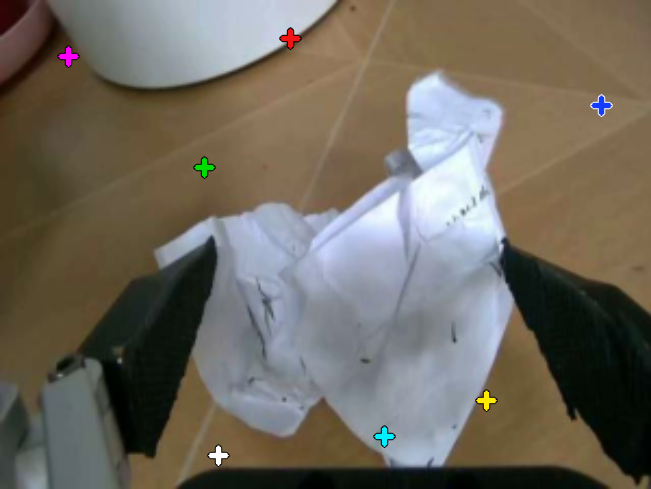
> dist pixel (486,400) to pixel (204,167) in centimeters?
22.2 cm
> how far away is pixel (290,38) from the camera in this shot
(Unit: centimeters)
30.7 cm
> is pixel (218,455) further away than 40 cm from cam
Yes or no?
No
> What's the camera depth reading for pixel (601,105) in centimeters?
21.2 cm
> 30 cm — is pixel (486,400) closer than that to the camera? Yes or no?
Yes
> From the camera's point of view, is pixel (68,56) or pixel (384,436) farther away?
Pixel (68,56)
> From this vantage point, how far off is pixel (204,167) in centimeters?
25.7 cm
